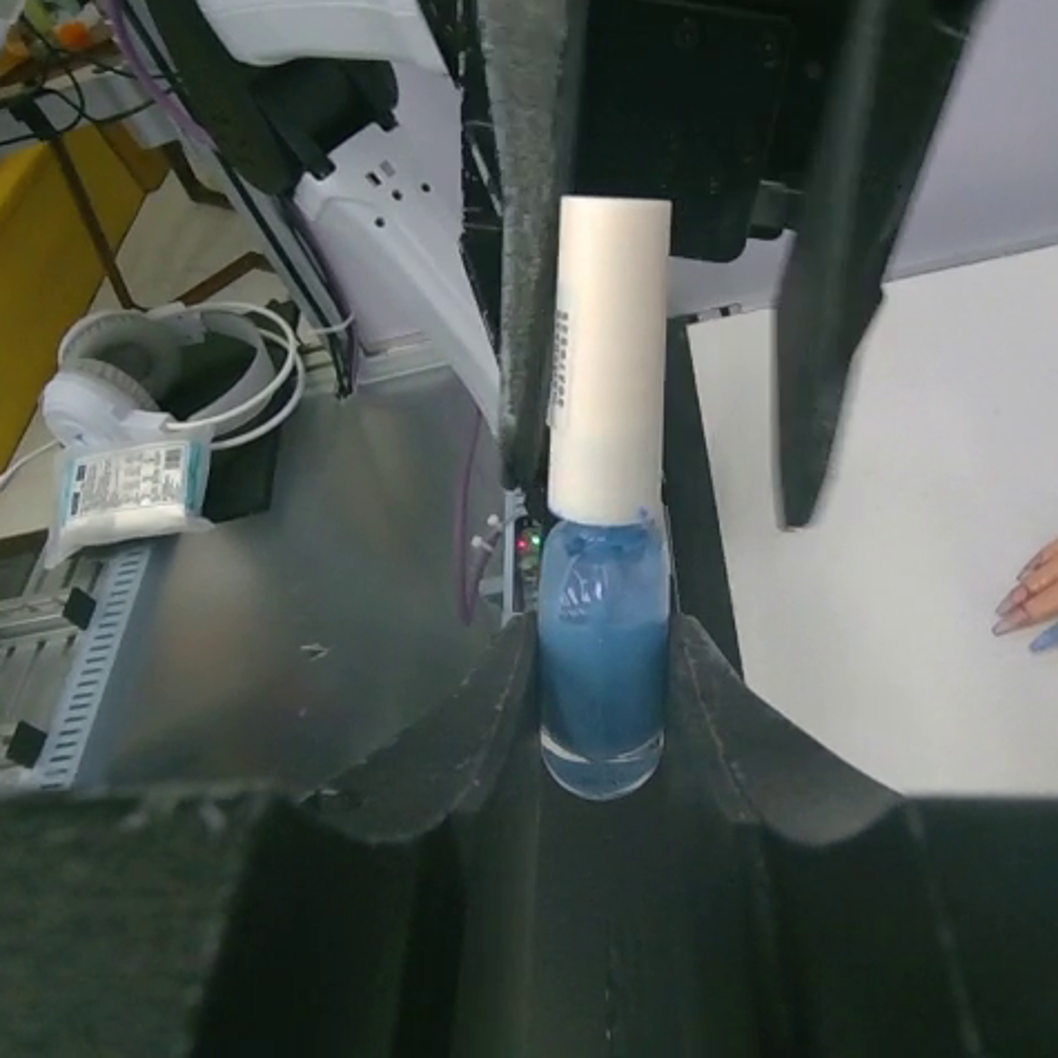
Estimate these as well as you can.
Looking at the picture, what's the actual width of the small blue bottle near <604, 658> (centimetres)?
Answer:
1.7 cm
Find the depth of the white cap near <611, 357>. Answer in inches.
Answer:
4.6 in
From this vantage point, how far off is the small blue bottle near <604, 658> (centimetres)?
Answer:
13.0 cm
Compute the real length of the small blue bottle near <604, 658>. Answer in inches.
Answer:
3.5 in
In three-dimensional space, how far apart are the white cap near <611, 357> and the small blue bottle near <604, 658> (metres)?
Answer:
0.044 m
